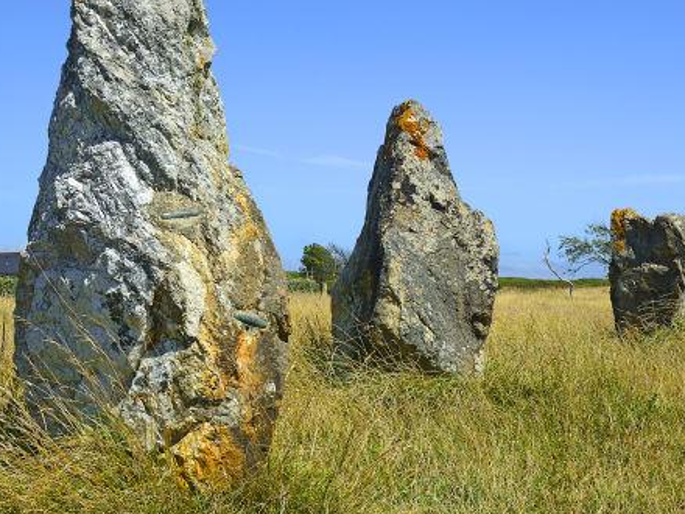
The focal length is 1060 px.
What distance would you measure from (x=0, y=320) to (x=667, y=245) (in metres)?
8.84

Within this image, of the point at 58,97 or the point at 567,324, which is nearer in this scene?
the point at 58,97

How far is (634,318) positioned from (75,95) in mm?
10960

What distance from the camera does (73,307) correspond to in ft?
17.1

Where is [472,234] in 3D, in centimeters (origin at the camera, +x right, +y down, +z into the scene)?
(128, -22, 1046)

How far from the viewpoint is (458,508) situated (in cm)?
585

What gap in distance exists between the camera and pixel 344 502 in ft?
16.3

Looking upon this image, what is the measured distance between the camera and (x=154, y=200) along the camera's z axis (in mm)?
5219

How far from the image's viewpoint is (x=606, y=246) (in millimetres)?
46210

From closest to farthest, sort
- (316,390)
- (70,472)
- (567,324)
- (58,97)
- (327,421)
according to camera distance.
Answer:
(70,472) < (58,97) < (327,421) < (316,390) < (567,324)

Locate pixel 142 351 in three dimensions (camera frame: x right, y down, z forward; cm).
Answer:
(-92, 43, 506)

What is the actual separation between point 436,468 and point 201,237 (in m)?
2.27

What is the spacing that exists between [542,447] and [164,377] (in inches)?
129

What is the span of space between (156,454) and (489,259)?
6.08m

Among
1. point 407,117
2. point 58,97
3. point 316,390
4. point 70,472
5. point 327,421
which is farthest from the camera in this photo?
point 407,117

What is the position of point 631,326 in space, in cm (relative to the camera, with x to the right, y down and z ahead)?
(402, 97, 1458)

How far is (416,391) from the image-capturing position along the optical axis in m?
8.92

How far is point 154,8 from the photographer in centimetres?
553

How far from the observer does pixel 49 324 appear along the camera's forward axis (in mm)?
5328

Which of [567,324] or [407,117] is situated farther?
[567,324]

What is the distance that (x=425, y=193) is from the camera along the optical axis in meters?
10.4

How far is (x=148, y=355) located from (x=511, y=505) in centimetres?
227

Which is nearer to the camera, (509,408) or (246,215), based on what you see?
(246,215)
